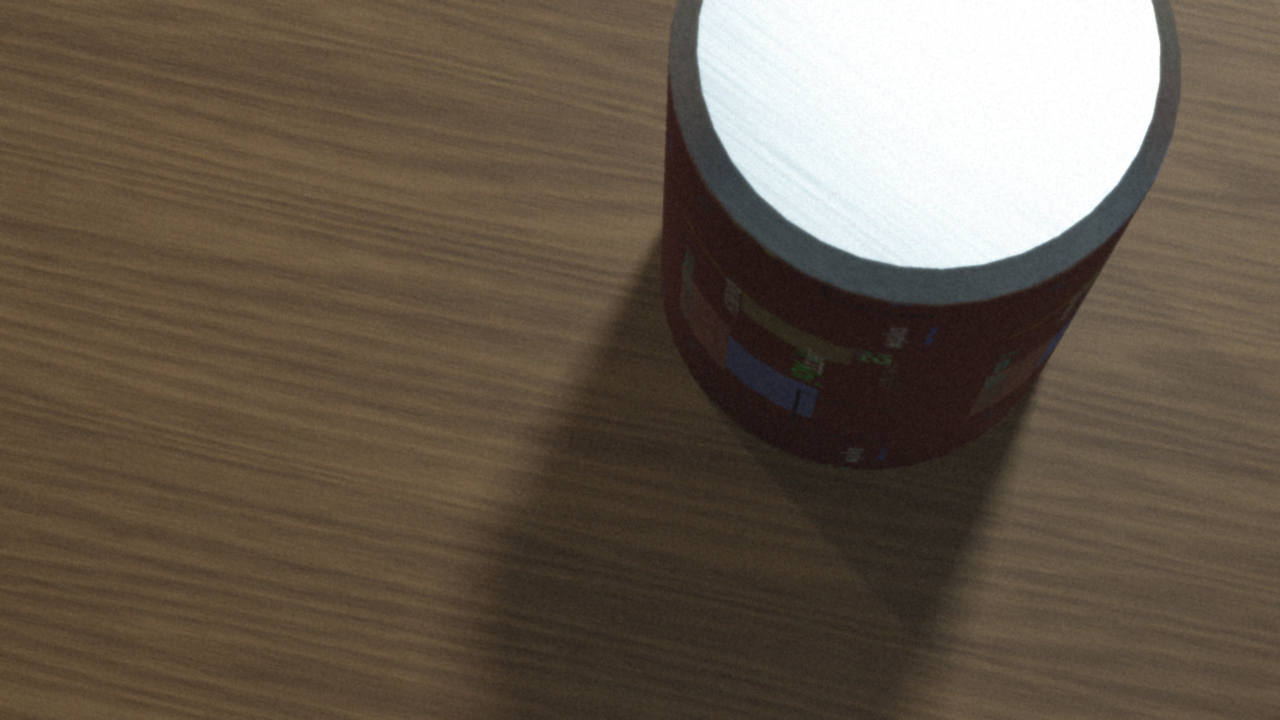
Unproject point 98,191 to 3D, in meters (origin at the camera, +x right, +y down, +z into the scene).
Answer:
(-0.101, -0.031, 0.468)

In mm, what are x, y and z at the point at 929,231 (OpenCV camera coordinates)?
(40, -18, 350)

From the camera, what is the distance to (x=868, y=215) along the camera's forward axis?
0.351m

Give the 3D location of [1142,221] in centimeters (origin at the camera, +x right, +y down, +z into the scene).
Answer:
(9.4, -2.6, 46.7)

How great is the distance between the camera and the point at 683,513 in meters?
0.451

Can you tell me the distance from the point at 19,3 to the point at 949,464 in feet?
0.645

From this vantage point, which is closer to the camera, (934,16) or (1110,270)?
(934,16)

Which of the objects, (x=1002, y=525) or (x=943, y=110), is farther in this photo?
(x=1002, y=525)

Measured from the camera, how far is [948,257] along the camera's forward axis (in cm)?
34.9

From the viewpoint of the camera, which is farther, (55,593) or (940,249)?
(55,593)

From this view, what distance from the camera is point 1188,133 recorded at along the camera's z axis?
472mm

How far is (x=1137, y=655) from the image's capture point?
445 mm

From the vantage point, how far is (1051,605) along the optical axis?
44.7 cm

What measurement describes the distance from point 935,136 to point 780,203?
24 mm

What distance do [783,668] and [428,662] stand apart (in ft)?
0.206

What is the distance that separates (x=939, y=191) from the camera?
35.2 centimetres

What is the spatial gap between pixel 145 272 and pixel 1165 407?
18.9 centimetres

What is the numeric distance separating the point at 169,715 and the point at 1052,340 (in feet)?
0.549

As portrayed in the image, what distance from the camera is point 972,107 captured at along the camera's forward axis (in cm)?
35.5

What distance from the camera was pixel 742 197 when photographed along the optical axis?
0.353 metres

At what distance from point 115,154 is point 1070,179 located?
19.8 centimetres
